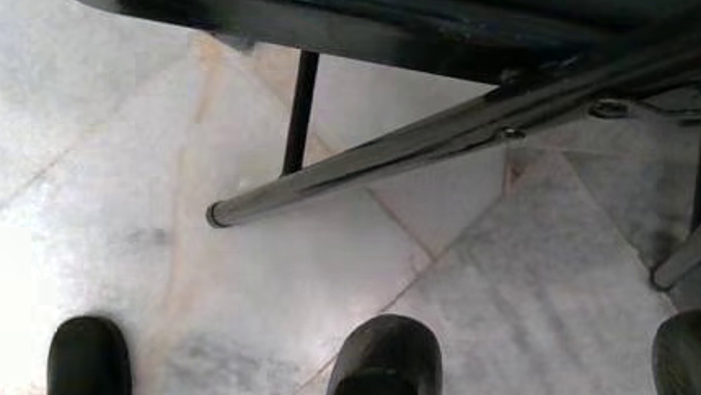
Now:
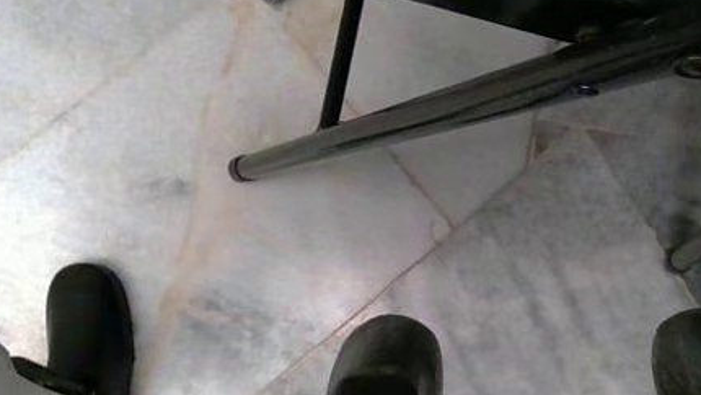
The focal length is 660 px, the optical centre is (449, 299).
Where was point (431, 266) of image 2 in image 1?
[413, 299]
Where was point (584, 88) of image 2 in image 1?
[510, 132]
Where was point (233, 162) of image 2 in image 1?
[210, 209]
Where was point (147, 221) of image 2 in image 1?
[129, 272]
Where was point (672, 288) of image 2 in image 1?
[657, 306]
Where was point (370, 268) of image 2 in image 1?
[352, 305]
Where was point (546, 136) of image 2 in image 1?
[522, 161]
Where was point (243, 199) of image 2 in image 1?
[223, 245]
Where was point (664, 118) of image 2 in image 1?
[638, 136]
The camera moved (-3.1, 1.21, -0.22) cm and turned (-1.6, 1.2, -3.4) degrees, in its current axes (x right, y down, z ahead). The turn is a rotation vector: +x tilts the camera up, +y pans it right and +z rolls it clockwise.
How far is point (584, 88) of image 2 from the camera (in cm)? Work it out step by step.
Same point in image 1: (510, 132)
Lens distortion: small
Corrected for the turn = (510, 132) rotated by (1.6, -1.2, 3.4) degrees = (507, 116)
Parallax in x = 507 - 584 = -77 px
Pixels from centre = 507 - 449 = 58 px
Depth = (focal length * move right - pixels from centre * move ahead) / parallax = (660 * (-3.1) - 58 * (-0.22)) / (-77) = (-2046 - (-12.76)) / (-77) = -2033.24 / (-77) = 26.4 cm
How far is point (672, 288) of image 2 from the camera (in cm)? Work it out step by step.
Same point in image 1: (657, 306)
Lens distortion: small
Corrected for the turn = (657, 306) rotated by (1.6, -1.2, 3.4) degrees = (642, 299)
Parallax in x = 642 - 672 = -30 px
Pixels from centre = 642 - 449 = 193 px
Depth = (focal length * move right - pixels from centre * move ahead) / parallax = (660 * (-3.1) - 193 * (-0.22)) / (-30) = (-2046 - (-42.46)) / (-30) = -2003.54 / (-30) = 66.8 cm
